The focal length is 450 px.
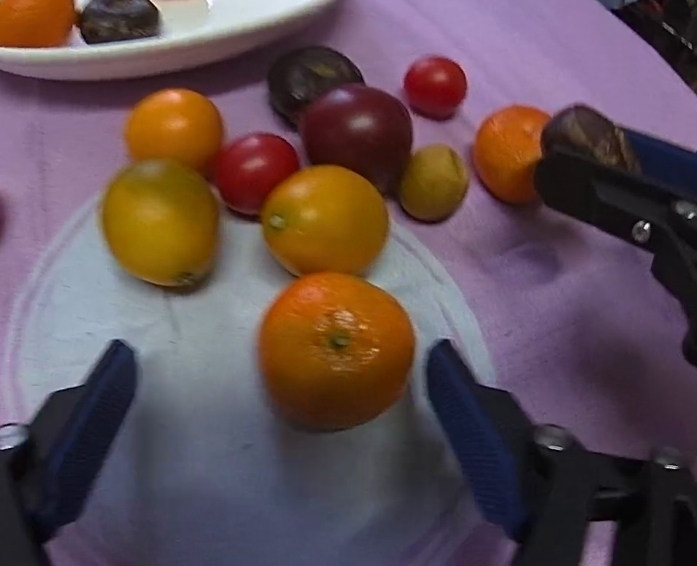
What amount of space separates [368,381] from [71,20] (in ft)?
0.654

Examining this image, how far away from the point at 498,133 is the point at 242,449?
0.150m

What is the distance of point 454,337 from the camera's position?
152 mm

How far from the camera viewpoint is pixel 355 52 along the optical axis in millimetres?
221

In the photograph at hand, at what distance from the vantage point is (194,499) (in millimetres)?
109

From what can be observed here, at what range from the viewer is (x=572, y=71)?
25.9 cm

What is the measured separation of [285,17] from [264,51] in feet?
0.137

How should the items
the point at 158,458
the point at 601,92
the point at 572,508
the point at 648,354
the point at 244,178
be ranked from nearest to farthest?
1. the point at 572,508
2. the point at 158,458
3. the point at 244,178
4. the point at 648,354
5. the point at 601,92

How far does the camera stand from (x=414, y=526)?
0.387 feet

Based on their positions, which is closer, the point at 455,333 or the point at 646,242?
the point at 646,242

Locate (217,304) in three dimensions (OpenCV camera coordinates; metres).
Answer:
(-0.041, 0.007, 0.139)

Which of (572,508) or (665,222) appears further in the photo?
(665,222)

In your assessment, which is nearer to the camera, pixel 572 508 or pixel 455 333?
pixel 572 508

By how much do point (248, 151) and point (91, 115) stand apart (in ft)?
0.285

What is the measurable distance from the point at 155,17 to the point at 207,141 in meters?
0.097

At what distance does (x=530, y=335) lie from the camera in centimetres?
15.7

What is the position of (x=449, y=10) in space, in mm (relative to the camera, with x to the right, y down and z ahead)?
(77, -184, 265)

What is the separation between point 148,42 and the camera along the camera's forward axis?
5.53 inches

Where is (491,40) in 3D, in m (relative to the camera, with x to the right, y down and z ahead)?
(0.100, -0.154, 0.254)

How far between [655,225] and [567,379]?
0.077 meters

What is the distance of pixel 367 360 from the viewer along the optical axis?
0.109 metres

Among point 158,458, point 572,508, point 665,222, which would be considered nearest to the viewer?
point 572,508

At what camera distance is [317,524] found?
113mm
